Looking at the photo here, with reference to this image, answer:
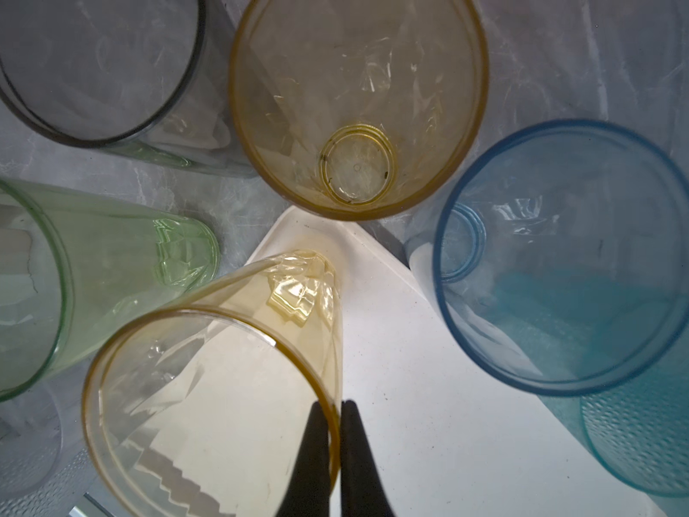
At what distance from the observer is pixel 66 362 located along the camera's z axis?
11.3 cm

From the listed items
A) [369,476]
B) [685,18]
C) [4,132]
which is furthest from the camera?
[4,132]

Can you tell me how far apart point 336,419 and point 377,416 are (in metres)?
0.17

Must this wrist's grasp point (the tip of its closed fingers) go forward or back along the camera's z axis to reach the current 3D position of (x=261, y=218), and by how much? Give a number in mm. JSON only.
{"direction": "forward", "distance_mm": 142}

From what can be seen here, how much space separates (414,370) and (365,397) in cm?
4.6

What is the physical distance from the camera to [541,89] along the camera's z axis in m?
0.22

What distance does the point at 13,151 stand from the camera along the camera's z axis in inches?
9.59

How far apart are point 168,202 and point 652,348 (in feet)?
0.97

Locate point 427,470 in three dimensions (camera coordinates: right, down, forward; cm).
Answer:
(6.9, 16.5, 24.9)

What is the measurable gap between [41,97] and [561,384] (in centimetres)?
20.4

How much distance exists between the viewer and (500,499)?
248mm

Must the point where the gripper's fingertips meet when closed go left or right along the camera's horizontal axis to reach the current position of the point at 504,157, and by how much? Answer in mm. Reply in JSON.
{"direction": "right", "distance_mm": 55}

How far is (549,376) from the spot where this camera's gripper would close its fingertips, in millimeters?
74

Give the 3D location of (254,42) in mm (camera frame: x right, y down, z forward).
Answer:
(-31, -69, 96)

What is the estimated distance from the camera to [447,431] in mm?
244

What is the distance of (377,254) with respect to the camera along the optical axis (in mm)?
230

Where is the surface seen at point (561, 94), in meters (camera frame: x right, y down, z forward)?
(0.164, -0.116, 0.218)

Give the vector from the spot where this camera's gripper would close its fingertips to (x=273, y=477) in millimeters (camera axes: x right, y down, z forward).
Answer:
(-25, 32, 20)

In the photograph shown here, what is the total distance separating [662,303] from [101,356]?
0.18 m

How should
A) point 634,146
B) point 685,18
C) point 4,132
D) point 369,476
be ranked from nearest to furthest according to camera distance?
point 369,476 < point 634,146 < point 685,18 < point 4,132

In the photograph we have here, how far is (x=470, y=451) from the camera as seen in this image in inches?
9.64

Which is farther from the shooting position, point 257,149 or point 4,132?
point 4,132

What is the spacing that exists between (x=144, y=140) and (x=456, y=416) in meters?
0.27

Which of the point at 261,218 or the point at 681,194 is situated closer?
the point at 681,194

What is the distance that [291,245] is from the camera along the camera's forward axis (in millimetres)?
233

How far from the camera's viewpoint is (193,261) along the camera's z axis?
8.16 inches

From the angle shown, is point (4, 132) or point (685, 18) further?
point (4, 132)
